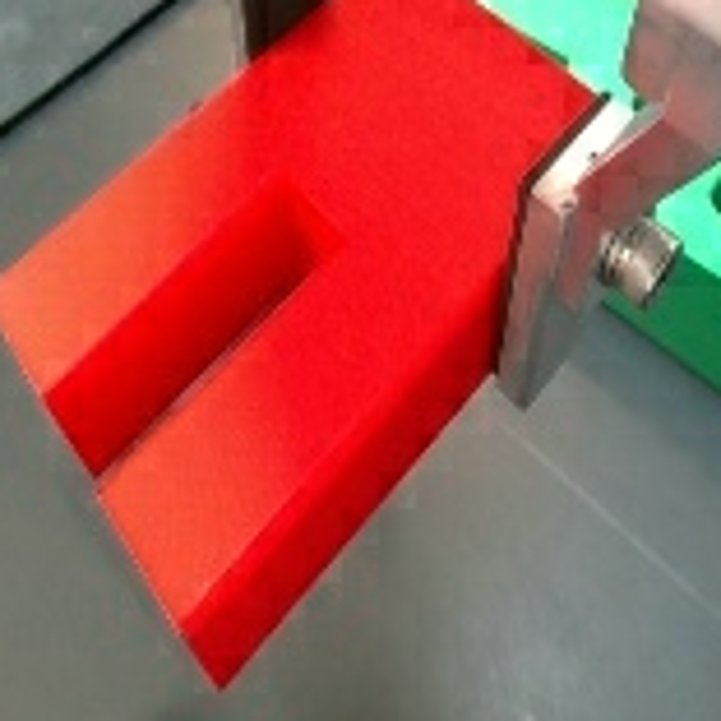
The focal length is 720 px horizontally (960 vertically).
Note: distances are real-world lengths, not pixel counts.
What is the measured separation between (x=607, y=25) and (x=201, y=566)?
35.6 centimetres

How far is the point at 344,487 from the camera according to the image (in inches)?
4.73

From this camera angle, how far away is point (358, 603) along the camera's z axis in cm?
30.4

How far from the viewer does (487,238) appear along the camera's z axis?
5.07 inches

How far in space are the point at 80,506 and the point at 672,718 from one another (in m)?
0.262

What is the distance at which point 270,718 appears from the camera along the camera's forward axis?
0.285 m

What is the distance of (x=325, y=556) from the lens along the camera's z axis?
0.129m

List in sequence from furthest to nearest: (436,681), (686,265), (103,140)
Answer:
(103,140) → (686,265) → (436,681)

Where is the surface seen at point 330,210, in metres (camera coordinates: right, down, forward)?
(-0.006, -0.021, 0.133)

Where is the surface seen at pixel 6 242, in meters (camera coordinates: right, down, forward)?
(-0.204, -0.051, 0.415)

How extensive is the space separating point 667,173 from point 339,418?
0.057 m

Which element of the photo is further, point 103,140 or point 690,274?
point 103,140

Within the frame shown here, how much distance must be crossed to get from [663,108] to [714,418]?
0.263m

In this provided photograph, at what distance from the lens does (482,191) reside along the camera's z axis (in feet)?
0.436

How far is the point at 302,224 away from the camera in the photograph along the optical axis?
14.4cm

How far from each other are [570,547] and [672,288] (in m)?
0.101

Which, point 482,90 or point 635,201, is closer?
point 635,201

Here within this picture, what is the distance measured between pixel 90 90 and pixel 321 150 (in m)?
0.388

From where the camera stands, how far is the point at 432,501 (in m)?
0.323

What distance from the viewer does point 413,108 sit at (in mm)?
142

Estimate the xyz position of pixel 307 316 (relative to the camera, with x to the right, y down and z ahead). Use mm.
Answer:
(-9, -6, 125)

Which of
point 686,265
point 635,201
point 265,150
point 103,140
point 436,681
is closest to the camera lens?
point 635,201

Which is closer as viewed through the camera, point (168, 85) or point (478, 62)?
point (478, 62)
